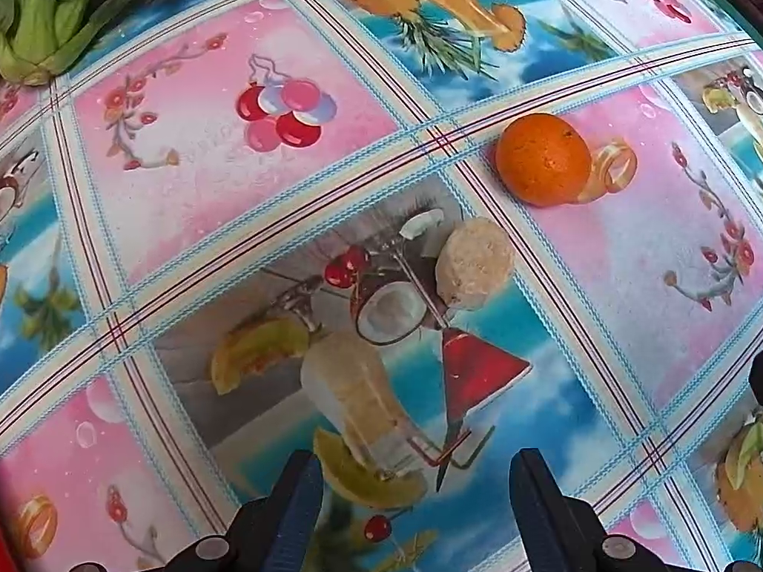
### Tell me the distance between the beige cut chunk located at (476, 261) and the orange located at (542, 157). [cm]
5 centimetres

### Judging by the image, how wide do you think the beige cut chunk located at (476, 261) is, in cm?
3 centimetres

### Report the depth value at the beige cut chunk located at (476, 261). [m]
0.14 metres

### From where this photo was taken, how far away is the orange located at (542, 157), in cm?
15 centimetres

